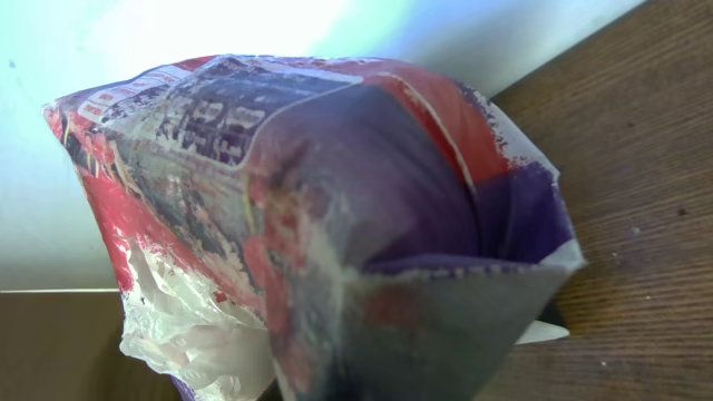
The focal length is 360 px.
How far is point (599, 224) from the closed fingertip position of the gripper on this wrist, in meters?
0.137

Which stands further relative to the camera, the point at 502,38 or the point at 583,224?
the point at 502,38

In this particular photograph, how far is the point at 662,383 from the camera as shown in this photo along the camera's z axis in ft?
0.463

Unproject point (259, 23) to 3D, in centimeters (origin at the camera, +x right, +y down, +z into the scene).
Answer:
(-4.4, -8.3, 17.0)

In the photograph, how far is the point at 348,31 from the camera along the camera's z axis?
181 millimetres

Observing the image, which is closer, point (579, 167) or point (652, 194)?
point (652, 194)

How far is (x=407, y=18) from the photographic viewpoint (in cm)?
17.6

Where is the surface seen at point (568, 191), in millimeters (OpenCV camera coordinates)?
(107, -4, 178)

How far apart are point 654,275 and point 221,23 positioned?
0.219 metres

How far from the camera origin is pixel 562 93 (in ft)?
0.624

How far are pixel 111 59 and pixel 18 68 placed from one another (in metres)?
0.052

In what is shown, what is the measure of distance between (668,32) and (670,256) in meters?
0.097

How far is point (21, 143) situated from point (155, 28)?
0.165 m

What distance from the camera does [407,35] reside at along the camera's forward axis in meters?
0.186

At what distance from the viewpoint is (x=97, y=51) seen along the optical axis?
179 mm

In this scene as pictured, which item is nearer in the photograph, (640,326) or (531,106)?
(640,326)

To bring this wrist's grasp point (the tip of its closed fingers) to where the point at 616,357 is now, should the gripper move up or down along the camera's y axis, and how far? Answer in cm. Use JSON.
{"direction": "down", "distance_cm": 3.3}

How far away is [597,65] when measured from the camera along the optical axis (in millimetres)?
178

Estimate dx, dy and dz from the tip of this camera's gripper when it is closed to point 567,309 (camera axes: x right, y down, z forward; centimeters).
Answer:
(10.3, 1.8, 7.6)

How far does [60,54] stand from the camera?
0.180m

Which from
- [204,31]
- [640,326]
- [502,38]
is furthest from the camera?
[502,38]

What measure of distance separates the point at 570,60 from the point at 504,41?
3.6cm

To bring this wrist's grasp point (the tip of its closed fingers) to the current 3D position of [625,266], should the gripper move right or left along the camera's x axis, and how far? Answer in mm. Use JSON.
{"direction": "right", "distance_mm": 119}

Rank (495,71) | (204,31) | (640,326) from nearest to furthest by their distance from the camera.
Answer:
(640,326) < (204,31) < (495,71)

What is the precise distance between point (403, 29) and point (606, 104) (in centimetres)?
10.5

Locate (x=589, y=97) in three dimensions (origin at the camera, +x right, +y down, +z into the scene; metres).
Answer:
(0.118, -0.051, 0.178)

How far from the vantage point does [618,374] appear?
15.2cm
